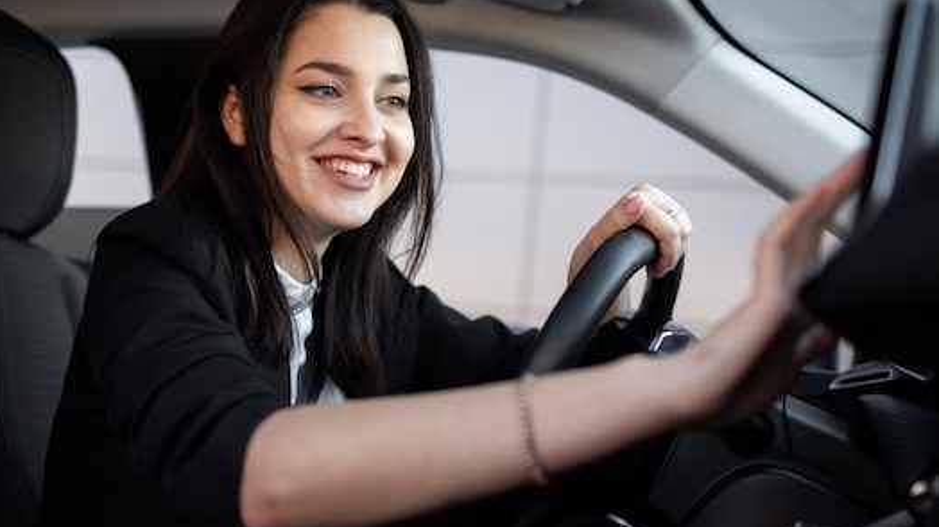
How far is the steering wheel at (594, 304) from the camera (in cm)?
95.2
